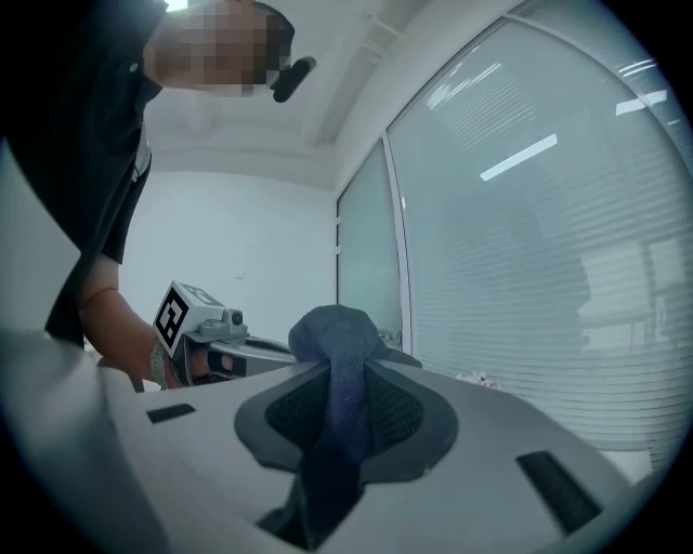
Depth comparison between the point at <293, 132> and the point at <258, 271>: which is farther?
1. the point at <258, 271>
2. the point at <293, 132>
2.
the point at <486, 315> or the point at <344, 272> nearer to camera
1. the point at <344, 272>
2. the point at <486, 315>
2.
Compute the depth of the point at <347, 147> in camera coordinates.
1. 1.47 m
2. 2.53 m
1.
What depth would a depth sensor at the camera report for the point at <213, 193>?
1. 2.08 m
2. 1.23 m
2.
